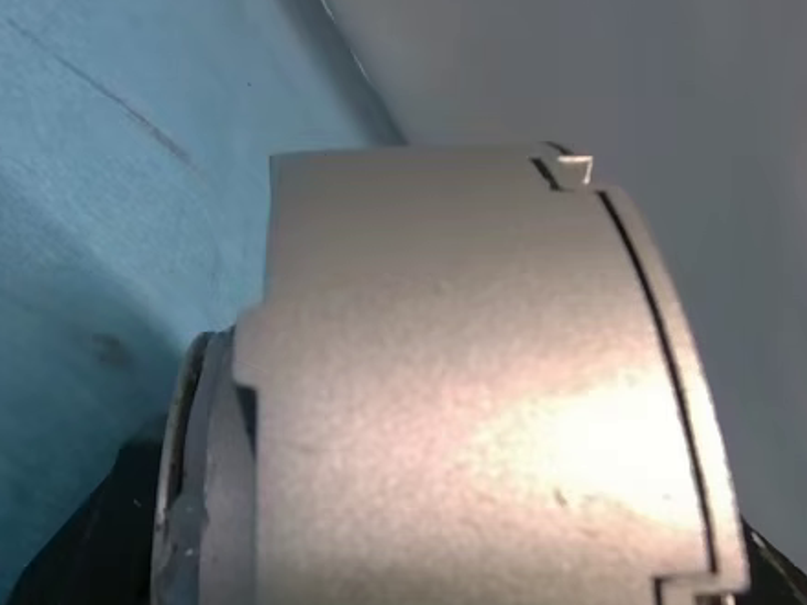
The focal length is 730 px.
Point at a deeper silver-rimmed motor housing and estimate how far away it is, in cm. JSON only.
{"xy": [472, 527], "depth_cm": 5.7}
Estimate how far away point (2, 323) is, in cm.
9.7
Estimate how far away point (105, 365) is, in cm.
11.0
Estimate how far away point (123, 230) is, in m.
0.131
